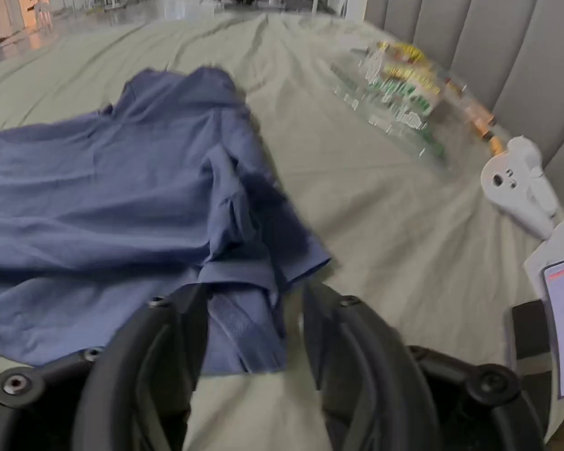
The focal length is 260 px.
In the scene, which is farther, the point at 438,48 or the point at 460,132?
the point at 438,48

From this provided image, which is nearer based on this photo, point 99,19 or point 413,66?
point 413,66

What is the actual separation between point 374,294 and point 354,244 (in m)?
0.04

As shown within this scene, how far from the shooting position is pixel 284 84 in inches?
13.26

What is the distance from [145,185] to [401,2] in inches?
31.24

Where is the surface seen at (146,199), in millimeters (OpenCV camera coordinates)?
(-113, -19, 193)

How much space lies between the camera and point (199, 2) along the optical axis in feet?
8.91

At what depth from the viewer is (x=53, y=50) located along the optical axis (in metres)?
0.42

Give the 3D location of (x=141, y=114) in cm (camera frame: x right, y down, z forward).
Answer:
(-16.6, -12.6, 25.0)

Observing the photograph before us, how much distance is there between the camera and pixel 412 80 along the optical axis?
11.53 inches

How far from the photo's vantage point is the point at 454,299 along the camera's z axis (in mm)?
185

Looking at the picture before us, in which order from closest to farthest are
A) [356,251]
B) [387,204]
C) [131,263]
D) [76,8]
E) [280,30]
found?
[131,263], [356,251], [387,204], [280,30], [76,8]

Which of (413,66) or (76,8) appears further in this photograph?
(76,8)

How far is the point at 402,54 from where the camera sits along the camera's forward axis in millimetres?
315

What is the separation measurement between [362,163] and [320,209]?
0.08 meters

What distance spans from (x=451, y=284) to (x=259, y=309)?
0.539 feet

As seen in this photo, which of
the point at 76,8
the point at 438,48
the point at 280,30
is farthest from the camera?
the point at 76,8

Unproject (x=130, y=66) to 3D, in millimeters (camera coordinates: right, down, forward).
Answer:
(-274, -280, 346)

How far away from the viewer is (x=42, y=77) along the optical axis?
12.52 inches

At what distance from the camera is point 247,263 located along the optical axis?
6.49 inches

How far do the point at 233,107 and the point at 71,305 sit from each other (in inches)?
9.96

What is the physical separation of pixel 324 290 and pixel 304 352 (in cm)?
7.6

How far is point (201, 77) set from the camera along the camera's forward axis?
0.27 metres
